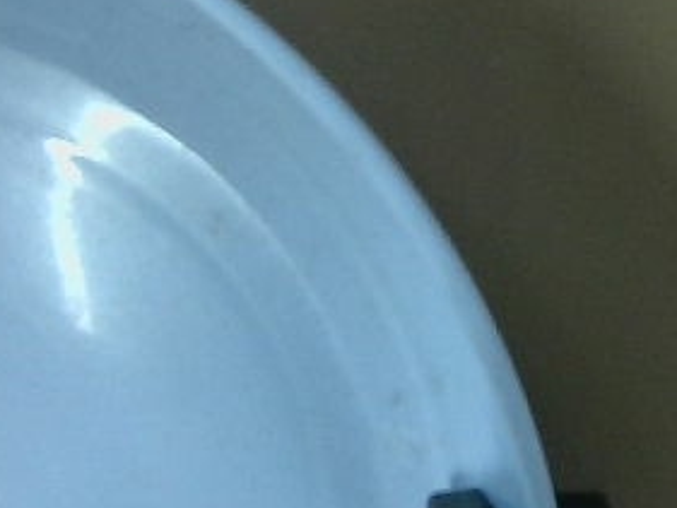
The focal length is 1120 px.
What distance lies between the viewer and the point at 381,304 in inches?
5.62

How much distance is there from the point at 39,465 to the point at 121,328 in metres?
0.03

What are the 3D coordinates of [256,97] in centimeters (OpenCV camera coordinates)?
(-1.0, -1.9, 13.8)

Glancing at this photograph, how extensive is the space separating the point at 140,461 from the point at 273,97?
2.37 inches

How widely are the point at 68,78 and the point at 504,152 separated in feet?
0.20

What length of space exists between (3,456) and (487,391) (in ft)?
0.25

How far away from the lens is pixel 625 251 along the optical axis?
16.2 cm

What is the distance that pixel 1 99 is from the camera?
15.1 centimetres

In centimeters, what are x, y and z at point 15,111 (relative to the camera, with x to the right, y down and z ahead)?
(-4.2, -1.9, 15.1)

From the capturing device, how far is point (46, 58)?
147 millimetres

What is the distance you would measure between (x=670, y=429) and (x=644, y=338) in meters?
0.02

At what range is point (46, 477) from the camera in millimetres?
170

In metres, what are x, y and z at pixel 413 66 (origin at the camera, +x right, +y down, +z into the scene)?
(0.011, -0.027, 0.158)

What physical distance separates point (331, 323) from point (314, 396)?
0.01 metres

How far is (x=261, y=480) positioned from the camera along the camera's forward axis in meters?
0.16

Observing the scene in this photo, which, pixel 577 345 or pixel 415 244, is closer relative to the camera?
pixel 415 244

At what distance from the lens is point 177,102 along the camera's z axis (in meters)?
0.14

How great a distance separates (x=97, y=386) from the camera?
0.536ft

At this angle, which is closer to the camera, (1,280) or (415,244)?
(415,244)

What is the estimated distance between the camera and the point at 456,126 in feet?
0.53
